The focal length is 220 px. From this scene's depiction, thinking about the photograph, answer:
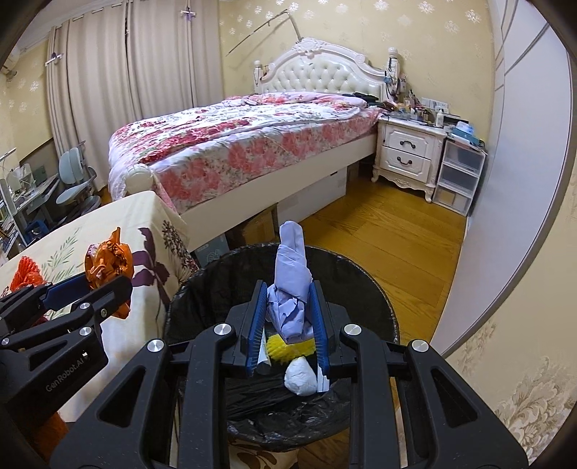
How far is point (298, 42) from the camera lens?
176.8 centimetres

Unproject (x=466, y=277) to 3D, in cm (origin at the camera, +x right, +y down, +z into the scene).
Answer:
(67.0, 16.6, 63.1)

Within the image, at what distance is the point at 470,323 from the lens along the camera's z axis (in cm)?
35.4

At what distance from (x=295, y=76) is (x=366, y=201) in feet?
5.496

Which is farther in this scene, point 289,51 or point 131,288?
point 289,51

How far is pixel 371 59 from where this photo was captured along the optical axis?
1.472 meters

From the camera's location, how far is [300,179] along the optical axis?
1.109m

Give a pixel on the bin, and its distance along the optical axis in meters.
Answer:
(375, 288), 0.255 meters

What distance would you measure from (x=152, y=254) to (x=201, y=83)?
317.9 centimetres

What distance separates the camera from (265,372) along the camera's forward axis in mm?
261

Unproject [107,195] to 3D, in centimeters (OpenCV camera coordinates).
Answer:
(-216.9, -44.8, 197.5)

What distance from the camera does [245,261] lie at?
12.82 inches

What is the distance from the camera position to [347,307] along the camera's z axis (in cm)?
28.2

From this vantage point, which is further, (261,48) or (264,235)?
(261,48)

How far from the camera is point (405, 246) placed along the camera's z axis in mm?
1104

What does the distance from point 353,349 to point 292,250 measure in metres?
0.071

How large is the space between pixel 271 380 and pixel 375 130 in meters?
1.704

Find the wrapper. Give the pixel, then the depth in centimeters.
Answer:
[108,259], 11.5 centimeters

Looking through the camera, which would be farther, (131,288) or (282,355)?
(282,355)
